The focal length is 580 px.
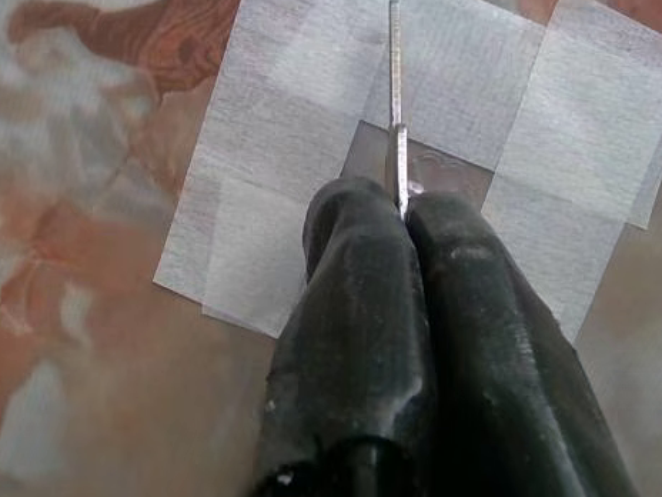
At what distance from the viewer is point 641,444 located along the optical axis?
15.1cm

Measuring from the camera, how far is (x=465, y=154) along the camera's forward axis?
0.434 feet

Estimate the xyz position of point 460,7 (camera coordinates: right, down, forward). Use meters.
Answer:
(0.029, -0.054, 0.125)

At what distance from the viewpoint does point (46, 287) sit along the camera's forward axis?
5.55 inches

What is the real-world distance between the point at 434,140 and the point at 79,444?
11.7cm

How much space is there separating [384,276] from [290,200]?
2.87 inches

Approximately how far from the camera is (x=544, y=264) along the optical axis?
13.9 centimetres

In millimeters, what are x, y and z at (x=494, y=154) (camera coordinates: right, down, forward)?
(38, -22, 132)

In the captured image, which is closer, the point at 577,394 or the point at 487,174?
the point at 577,394

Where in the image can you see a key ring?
(393, 99)

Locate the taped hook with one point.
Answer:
(437, 172)

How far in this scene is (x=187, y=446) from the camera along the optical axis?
151 mm

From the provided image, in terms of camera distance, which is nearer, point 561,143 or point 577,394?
point 577,394

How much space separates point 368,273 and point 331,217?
1.26 inches

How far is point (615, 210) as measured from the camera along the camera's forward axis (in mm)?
136

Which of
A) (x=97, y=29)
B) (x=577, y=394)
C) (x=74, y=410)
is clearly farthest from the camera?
(x=74, y=410)

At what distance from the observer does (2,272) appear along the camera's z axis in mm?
140

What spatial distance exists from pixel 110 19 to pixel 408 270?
0.325 ft

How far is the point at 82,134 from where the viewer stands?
5.21 inches
